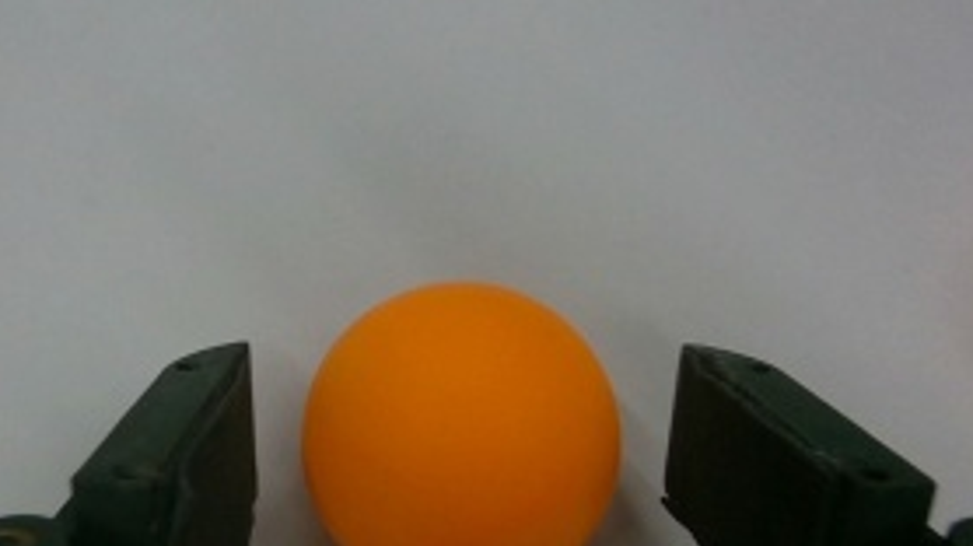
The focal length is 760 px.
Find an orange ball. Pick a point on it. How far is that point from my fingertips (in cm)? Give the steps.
Where the fingertips would meet: pixel (461, 396), depth ≈ 11.2 cm
Orange ball: pixel (463, 442), depth ≈ 8.3 cm
Forward = object depth - fingertip depth = 8.3 - 11.2 = -2.9 cm
Right of the fingertips ≈ -0.2 cm
Down from the fingertips ≈ 0.3 cm
Straight-line distance = √(forward² + right² + down²) = √((-2.9)² + (-0.2)² + 0.3²) = 2.9 cm
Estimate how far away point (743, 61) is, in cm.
14.6
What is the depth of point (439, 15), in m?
0.15
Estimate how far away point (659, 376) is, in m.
0.12
